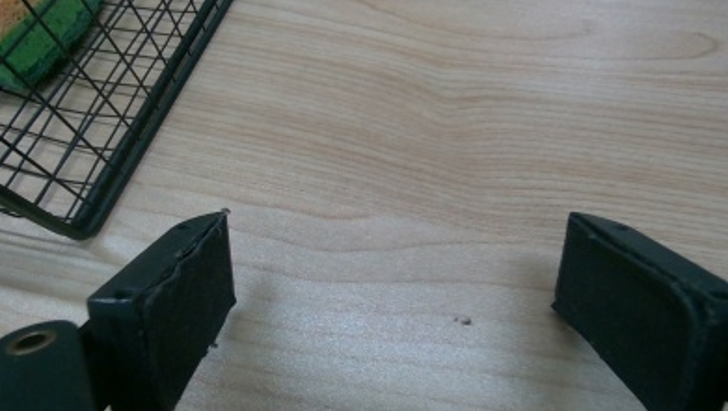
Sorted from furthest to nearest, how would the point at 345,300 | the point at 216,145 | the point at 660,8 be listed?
the point at 660,8 > the point at 216,145 > the point at 345,300

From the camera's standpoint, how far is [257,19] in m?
0.16

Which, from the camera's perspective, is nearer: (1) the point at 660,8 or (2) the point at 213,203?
(2) the point at 213,203

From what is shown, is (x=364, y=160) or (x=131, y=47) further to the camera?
(x=131, y=47)

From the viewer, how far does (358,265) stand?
111 mm

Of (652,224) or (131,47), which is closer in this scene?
(652,224)

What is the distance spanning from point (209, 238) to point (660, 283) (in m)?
0.08

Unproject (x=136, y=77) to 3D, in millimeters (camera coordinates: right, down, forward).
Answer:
(-76, -43, 134)

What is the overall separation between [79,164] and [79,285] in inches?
1.61

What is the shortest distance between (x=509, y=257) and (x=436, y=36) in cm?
8.7

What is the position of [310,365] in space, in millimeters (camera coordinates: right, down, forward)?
(-13, 39, 99)

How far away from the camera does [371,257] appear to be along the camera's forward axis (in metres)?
0.11

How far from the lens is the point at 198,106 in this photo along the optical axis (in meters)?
0.14

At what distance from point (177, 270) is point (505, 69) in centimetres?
12.5

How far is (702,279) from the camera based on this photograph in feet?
0.20

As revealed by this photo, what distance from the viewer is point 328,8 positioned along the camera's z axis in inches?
6.27

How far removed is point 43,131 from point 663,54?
0.21 metres

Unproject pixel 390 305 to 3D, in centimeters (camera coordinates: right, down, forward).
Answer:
(0.7, 2.6, 10.6)

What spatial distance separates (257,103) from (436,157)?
0.207 ft

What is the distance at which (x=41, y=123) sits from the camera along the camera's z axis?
0.439 ft

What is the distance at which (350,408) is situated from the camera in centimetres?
9.5

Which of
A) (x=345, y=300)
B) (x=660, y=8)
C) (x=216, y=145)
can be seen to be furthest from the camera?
(x=660, y=8)

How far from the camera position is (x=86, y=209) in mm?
115
